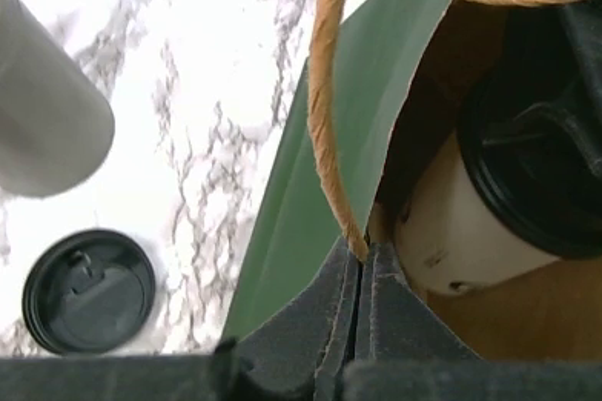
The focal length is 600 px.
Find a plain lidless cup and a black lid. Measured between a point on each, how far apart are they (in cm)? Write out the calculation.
Plain lidless cup: pixel (20, 114), depth ≈ 38.7 cm
Black lid: pixel (88, 298), depth ≈ 43.6 cm
Offset across the image ≈ 13.1 cm
Depth offset = 43.6 - 38.7 = 4.9 cm
Straight-line distance = √(offset across the image² + depth offset²) = √(13.1² + 4.9²) = 14.0 cm
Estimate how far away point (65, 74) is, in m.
0.421
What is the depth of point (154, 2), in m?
0.538
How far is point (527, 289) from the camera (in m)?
0.279
